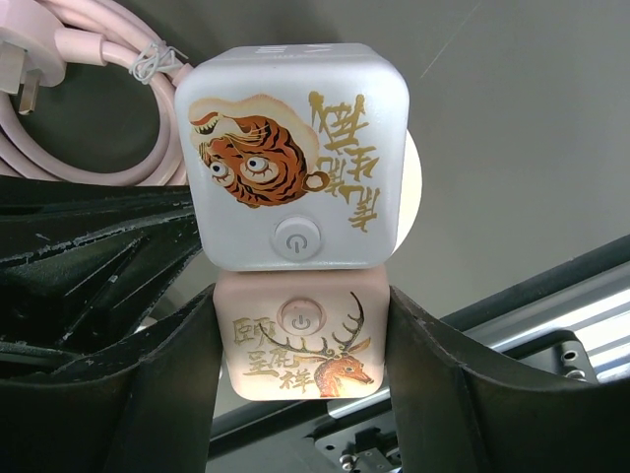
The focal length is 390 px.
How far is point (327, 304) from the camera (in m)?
0.121
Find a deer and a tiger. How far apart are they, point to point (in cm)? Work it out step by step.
Deer: pixel (338, 367), depth ≈ 13.0 cm
Tiger: pixel (254, 158), depth ≈ 10.4 cm
Gap across the image ≈ 6.9 cm
Depth gap = 13.0 - 10.4 = 2.6 cm
Total distance = √(gap across the image² + depth gap²) = √(6.9² + 2.6²) = 7.4 cm
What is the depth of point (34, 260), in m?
0.109
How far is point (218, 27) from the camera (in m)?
0.155
